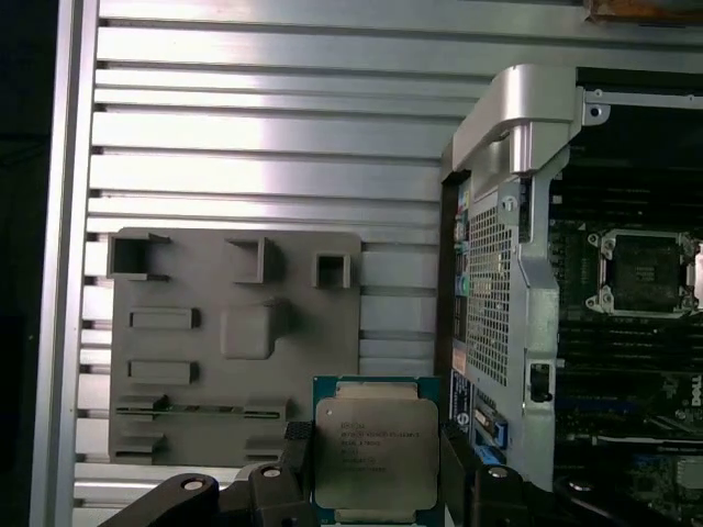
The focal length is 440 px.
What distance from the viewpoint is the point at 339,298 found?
0.39m

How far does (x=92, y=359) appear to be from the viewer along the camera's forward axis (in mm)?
392

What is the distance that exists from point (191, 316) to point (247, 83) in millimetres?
217

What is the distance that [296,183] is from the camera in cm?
39.8

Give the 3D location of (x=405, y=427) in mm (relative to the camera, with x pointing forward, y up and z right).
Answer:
(149, -55, 19)

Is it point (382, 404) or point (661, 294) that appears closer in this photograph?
point (382, 404)

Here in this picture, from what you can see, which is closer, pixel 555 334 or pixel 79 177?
pixel 555 334

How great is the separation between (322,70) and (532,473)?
360 millimetres

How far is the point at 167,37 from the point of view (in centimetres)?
40.1

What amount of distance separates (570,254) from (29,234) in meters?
1.41

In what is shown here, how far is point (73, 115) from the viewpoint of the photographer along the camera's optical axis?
1.312 feet

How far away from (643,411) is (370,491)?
32.0cm

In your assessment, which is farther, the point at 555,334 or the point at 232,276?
the point at 232,276

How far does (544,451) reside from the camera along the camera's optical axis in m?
0.22

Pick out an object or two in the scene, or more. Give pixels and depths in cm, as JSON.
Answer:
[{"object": "cpu", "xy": [377, 450], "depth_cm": 14.8}, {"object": "grey fixture block", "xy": [237, 351], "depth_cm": 24.7}]

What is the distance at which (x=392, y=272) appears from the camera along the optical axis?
1.300 ft

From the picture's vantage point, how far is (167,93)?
1.311 ft

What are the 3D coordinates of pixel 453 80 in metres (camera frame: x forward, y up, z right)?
(0.402, 0.174, 0.096)
